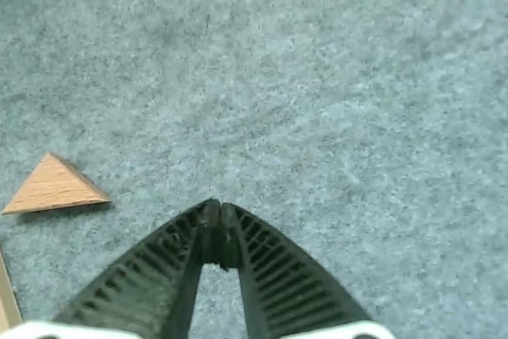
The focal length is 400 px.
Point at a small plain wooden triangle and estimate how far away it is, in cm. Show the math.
Position in the image: (51, 186)
Edges: (49, 153), (57, 208)
Size in the image = sqrt((57 - 49)**2 + (208 - 153)**2) = 56 px
Physical size ~ 2.5 cm
Depth = focal length * physical size / size in the image = 400 * 2.5 / 56 = 17.9 cm
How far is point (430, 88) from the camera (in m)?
0.172
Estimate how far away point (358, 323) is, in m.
0.078
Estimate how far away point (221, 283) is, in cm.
16.9
